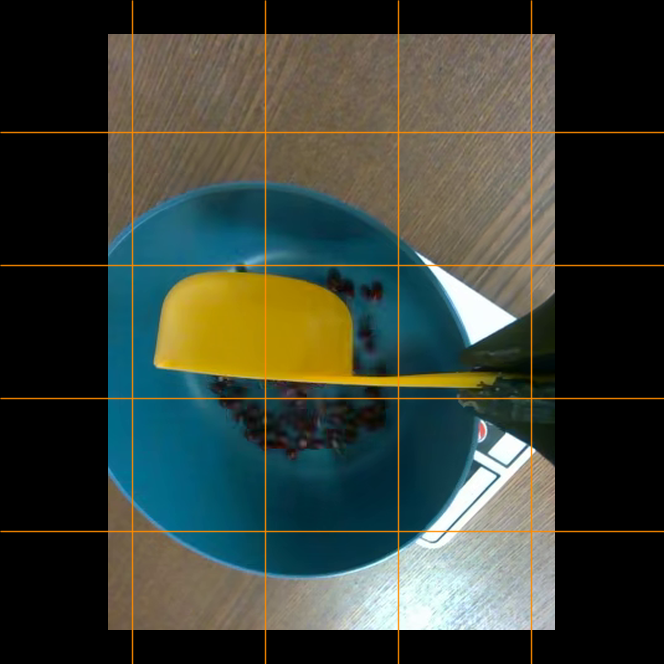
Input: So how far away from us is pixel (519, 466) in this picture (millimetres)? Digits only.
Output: 236
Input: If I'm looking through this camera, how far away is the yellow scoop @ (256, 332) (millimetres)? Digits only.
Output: 123
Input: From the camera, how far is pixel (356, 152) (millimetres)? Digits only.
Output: 230
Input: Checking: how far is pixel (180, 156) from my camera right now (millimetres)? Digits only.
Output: 248
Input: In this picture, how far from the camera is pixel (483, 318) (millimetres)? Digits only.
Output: 215
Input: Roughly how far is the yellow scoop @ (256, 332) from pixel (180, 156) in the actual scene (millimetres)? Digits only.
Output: 175
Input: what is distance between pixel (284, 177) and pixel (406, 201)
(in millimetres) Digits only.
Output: 71
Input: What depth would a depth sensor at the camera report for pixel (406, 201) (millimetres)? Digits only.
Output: 231
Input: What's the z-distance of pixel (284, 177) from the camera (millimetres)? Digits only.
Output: 240
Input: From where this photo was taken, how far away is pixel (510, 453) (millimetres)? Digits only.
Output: 234
